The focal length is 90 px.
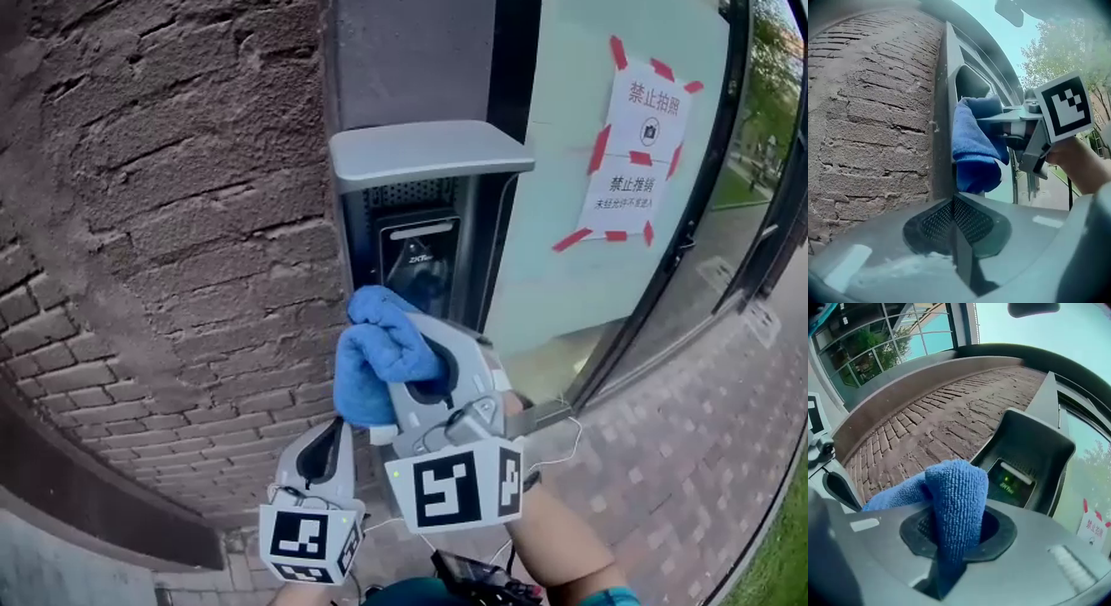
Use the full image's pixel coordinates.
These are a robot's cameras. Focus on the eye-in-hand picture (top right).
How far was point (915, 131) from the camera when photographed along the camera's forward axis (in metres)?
0.26

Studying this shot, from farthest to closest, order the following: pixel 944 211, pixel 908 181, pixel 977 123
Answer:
pixel 908 181
pixel 977 123
pixel 944 211

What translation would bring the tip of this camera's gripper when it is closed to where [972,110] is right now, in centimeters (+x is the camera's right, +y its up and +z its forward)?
(2.2, 11.9, 2.8)

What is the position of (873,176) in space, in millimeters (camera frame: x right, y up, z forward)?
(-205, -61, 158)

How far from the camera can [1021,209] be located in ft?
0.20

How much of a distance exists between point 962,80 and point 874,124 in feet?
0.89

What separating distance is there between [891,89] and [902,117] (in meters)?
0.12

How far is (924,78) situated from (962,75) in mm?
236

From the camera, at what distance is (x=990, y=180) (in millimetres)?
117

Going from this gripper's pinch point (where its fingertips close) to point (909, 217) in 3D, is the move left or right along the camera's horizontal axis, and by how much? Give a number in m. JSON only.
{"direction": "left", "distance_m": 0.041}

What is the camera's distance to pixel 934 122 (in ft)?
0.83

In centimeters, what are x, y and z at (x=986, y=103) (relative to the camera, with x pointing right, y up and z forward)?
(4.5, 7.7, 13.3)

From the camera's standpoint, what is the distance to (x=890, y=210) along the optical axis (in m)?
0.17

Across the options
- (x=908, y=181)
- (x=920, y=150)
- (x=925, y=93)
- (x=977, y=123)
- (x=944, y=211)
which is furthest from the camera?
(x=925, y=93)

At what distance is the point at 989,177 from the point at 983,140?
5.0 cm

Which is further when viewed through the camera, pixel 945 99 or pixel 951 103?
pixel 945 99

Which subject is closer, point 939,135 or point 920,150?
point 939,135

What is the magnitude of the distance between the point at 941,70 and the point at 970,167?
0.42 m

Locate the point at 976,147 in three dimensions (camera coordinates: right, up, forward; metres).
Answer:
(0.020, 0.005, 0.105)

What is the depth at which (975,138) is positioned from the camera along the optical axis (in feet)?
0.36

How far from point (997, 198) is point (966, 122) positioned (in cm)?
70.0

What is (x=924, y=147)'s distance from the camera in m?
0.27

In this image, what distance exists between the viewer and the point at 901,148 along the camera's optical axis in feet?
0.73

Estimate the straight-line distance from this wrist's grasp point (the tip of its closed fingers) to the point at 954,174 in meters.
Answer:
0.07

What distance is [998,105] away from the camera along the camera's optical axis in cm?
13.3

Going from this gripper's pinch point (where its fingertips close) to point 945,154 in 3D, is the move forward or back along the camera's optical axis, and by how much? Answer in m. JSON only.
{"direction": "forward", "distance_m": 0.090}

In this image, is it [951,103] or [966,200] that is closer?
[966,200]
